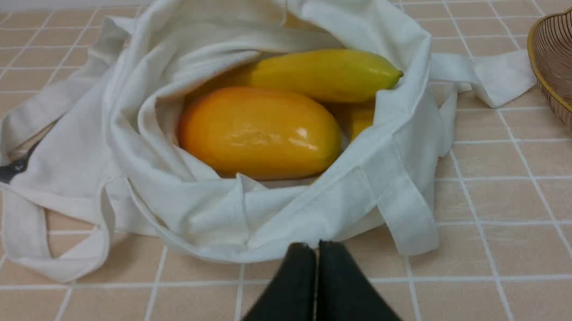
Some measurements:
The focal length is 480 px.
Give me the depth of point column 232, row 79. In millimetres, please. 314
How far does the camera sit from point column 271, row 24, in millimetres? 311
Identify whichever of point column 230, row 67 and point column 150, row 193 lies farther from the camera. point column 230, row 67
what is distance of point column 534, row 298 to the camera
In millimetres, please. 249
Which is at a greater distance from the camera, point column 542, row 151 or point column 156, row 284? point column 542, row 151
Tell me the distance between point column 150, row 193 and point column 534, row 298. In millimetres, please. 207
